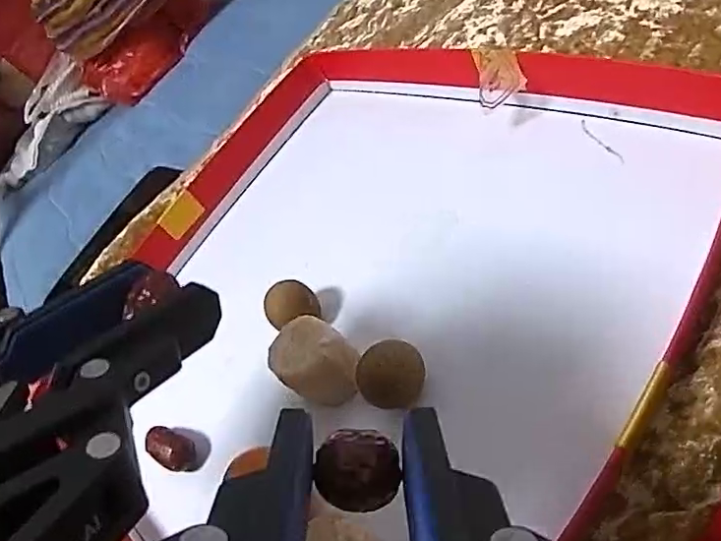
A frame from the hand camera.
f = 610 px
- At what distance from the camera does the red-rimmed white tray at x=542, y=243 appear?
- 21.3 cm
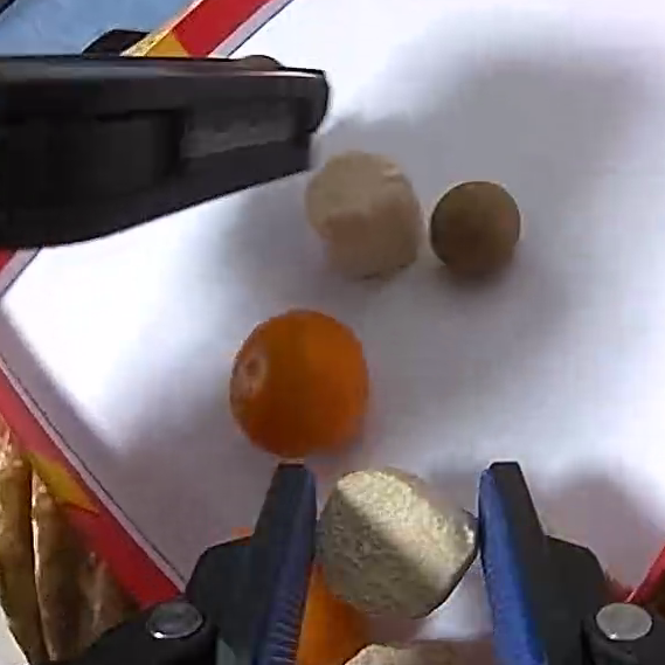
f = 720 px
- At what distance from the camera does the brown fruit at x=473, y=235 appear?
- 17.3 cm
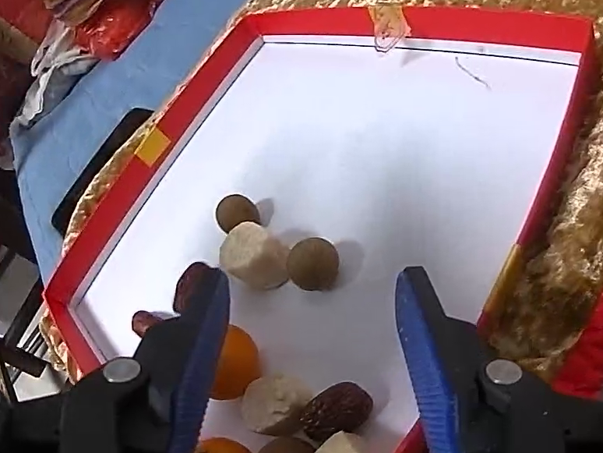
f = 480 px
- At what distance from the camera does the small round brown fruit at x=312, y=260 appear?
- 19.8 cm
